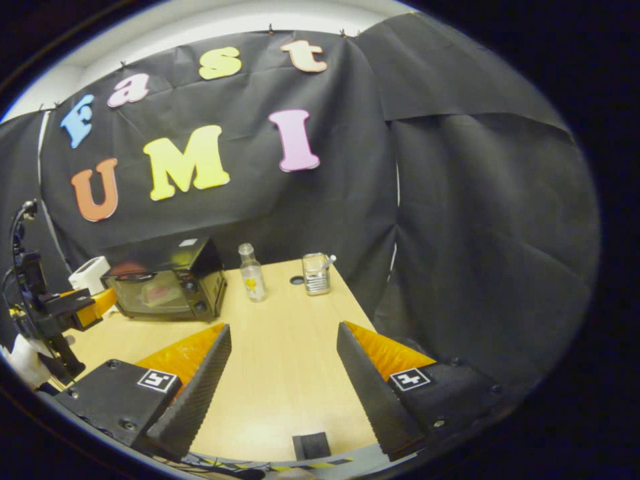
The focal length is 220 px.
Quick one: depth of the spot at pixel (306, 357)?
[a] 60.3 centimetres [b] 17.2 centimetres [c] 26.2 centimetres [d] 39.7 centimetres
d

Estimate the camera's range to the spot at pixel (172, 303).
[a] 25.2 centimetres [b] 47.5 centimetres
b

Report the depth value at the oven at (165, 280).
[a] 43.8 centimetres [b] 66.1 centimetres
a

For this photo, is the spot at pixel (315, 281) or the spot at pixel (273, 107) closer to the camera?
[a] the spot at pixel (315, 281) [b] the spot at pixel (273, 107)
a

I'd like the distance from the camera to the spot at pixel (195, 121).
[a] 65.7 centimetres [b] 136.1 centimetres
a

